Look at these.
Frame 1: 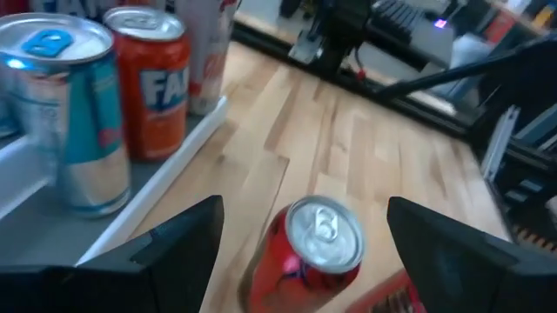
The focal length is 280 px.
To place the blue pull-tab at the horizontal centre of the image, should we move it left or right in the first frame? right
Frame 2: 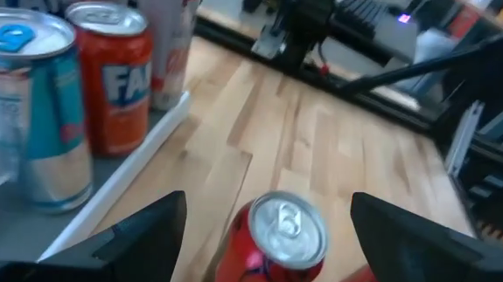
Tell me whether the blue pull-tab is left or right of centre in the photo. left
